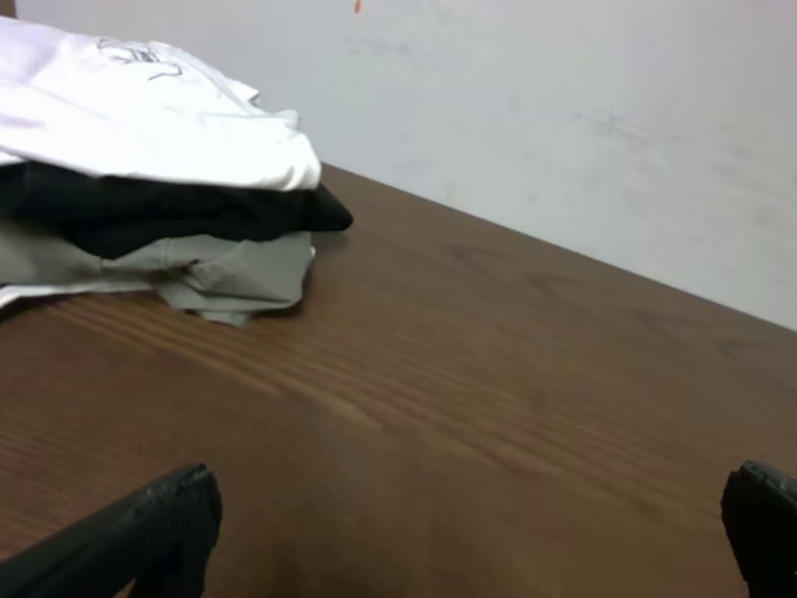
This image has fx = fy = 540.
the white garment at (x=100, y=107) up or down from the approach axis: Up.
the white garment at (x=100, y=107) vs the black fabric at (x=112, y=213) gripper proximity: The black fabric.
